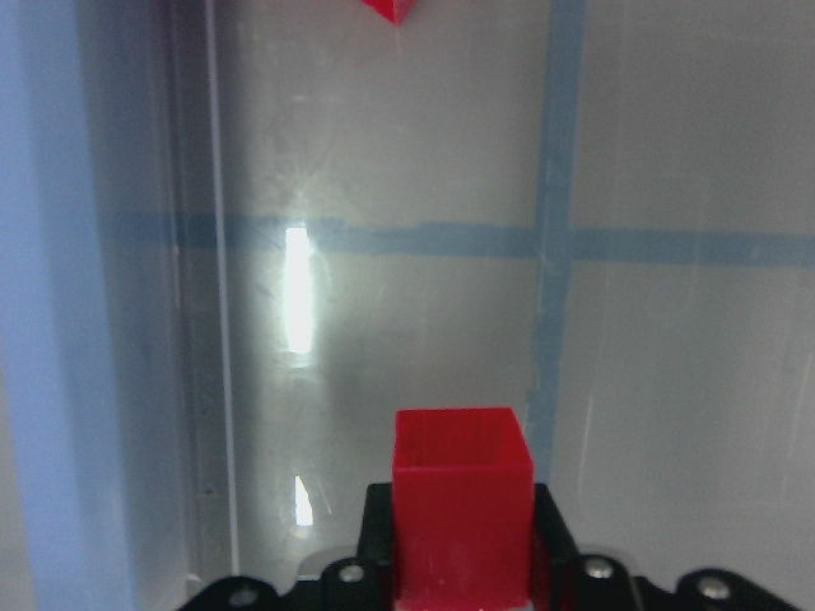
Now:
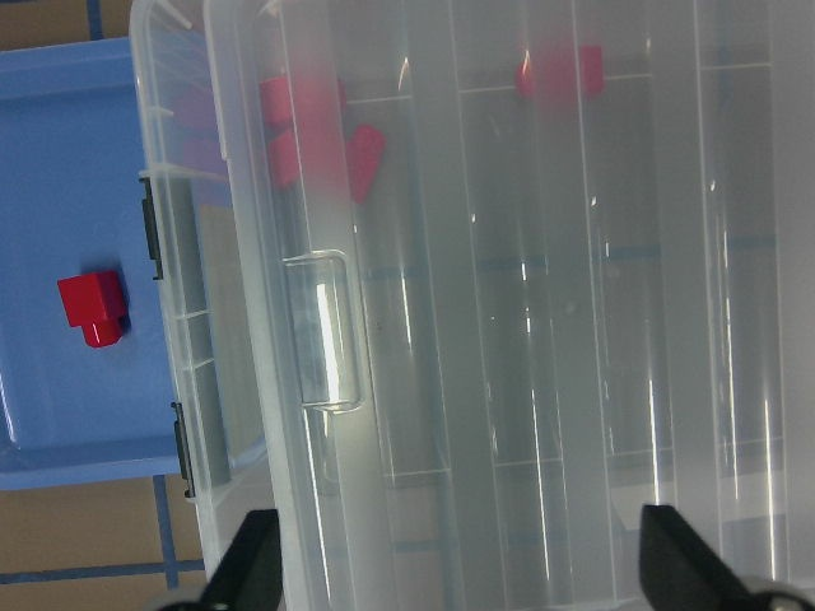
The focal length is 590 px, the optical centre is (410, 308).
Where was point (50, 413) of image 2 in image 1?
out of view
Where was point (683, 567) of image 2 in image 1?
on the gripper
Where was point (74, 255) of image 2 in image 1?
out of view
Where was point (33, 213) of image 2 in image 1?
out of view
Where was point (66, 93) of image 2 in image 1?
out of view
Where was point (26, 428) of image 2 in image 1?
out of view
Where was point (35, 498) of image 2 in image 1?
out of view
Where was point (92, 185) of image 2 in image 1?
out of view
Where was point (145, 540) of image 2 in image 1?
out of view
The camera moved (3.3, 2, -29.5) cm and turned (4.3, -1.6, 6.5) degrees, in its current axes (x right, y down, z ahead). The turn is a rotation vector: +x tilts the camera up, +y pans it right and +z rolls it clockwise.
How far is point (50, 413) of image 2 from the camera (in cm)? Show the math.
In image 1: out of view, so can't triangulate
Estimated depth ~ 48.2 cm
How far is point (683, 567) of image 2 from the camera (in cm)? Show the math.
In image 1: it moves with the camera, so can't triangulate
Estimated depth ~ 12.1 cm
